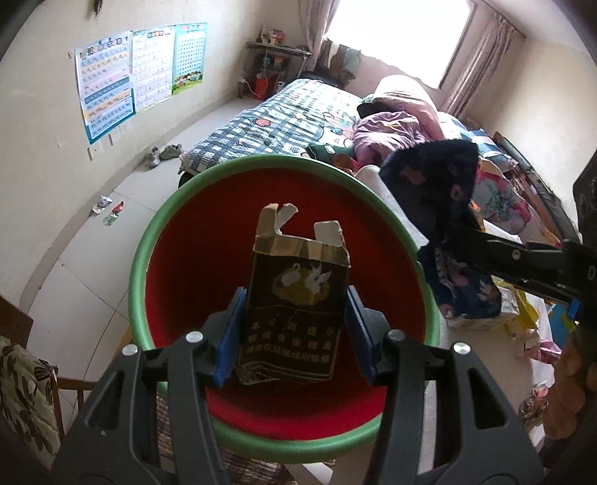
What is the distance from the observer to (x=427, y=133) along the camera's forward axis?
1.276 metres

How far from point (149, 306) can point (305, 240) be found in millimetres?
107

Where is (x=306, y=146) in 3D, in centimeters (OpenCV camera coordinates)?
(4.0, -39.9, 98.3)

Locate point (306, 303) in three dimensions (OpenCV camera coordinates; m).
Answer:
(0.004, 0.030, 0.099)

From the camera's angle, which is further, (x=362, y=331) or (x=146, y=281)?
(x=146, y=281)

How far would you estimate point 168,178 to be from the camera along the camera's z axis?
4.173 feet

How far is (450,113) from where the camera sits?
1.960 m

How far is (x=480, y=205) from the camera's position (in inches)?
28.20

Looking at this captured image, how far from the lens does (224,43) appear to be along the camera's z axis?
4.788 ft

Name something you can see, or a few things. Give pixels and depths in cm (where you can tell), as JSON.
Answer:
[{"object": "window", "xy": [395, 37]}, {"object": "pale tiled floor", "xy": [93, 269]}, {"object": "cream wall", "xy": [44, 93]}, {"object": "torn box", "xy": [294, 298], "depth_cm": 9.8}, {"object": "bed", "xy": [283, 119], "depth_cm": 109.1}, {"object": "small shelf", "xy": [274, 63], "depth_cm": 209.7}]

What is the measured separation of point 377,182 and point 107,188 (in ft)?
4.987

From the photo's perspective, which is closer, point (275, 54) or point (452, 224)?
point (452, 224)

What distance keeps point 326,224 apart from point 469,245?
80 millimetres

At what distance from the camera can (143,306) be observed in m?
0.110

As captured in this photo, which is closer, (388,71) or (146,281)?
(146,281)

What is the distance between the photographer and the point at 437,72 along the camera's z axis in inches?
69.85

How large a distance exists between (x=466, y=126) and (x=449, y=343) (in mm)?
2913

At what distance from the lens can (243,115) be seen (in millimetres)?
1008
